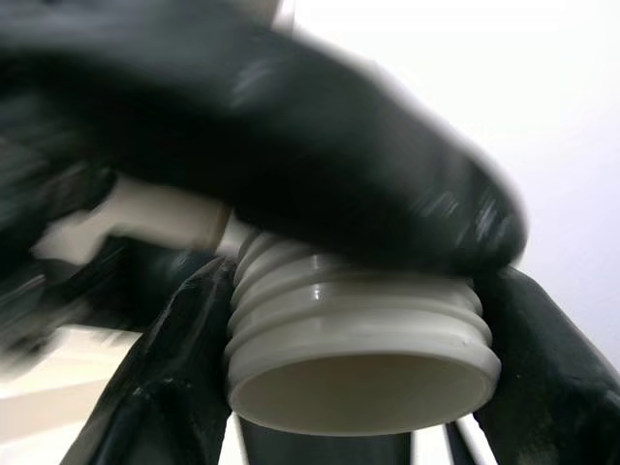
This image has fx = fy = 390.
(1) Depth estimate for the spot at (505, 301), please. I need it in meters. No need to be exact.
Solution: approx. 0.07 m
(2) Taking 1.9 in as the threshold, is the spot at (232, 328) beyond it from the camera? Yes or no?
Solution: yes
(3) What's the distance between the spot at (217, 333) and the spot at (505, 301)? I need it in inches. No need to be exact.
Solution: approx. 2 in
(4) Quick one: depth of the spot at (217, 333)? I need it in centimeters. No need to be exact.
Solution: approx. 7 cm
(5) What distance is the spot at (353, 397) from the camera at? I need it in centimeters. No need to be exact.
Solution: approx. 8 cm
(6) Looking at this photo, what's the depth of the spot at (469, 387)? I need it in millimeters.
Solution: approx. 67 mm
